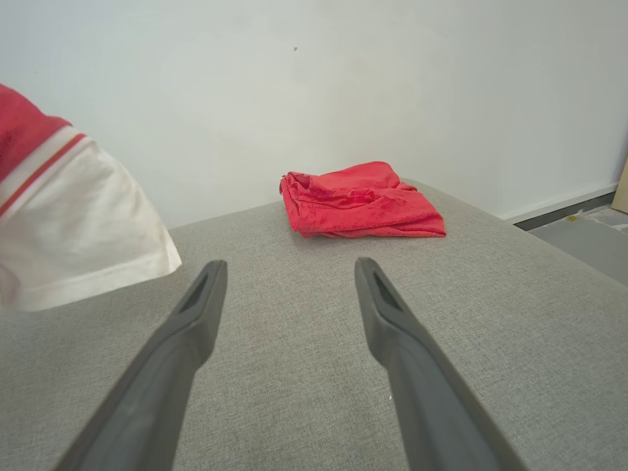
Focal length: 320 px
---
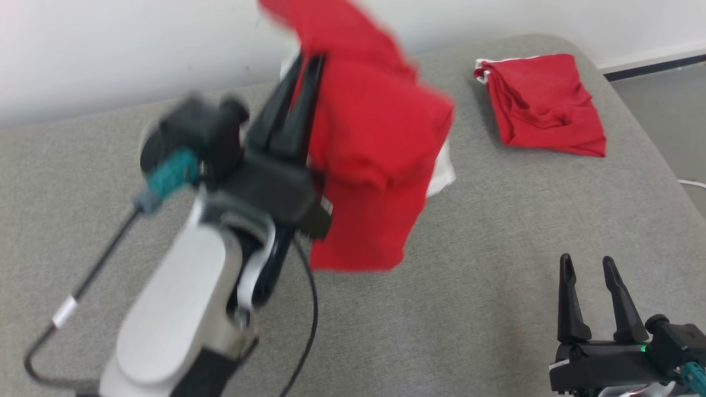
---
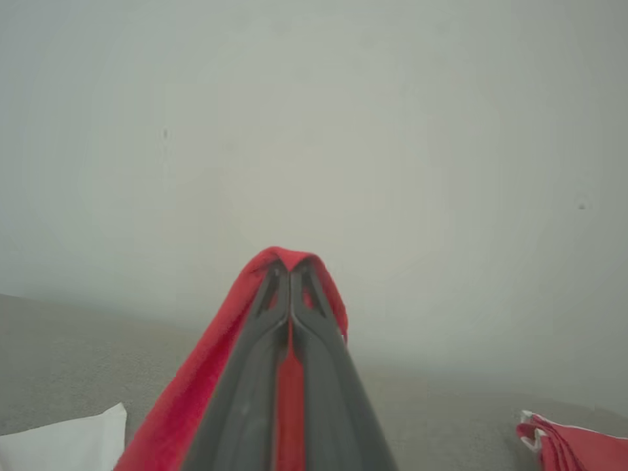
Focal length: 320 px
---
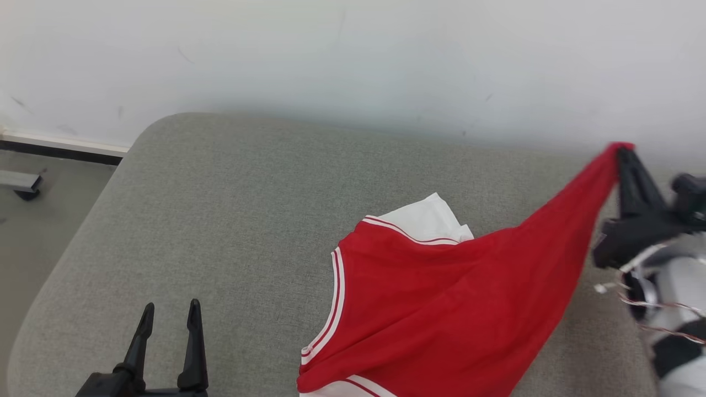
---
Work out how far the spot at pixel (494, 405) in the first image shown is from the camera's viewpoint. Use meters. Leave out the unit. 0.181
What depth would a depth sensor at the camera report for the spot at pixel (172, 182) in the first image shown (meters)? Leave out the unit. 0.591
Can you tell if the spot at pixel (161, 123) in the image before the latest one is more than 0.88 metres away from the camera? no
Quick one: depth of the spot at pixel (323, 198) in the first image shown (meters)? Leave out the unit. 0.345
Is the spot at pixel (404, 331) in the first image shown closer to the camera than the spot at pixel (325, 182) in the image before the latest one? yes
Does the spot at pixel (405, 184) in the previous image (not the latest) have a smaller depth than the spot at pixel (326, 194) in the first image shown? no
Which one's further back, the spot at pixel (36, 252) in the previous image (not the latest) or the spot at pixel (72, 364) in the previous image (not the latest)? spot at pixel (36, 252) in the previous image (not the latest)
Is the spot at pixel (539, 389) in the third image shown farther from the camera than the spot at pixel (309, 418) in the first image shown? yes
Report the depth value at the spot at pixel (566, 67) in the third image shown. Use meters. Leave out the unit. 0.378
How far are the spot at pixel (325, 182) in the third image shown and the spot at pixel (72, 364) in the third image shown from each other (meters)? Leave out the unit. 0.393
